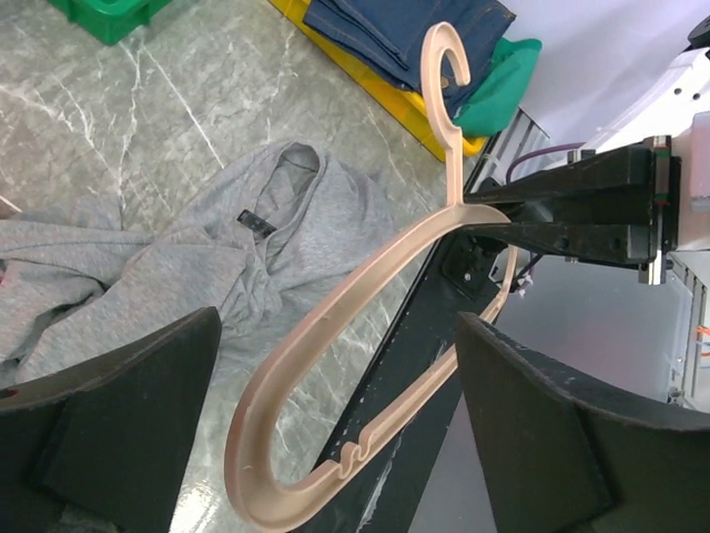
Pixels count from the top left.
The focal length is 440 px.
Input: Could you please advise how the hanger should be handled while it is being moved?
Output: Please hold the hanger firmly near the base of its hook and move it slowly so that its arms don't catch on anything nearby.
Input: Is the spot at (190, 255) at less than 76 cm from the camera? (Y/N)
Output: Y
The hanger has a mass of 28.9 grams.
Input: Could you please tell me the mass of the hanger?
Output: The hanger has a mass of 28.9 grams.
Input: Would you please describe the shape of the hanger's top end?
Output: The top end of the hanger is curved into an open hook.
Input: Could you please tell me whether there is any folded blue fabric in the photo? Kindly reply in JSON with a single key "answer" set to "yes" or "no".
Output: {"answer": "yes"}
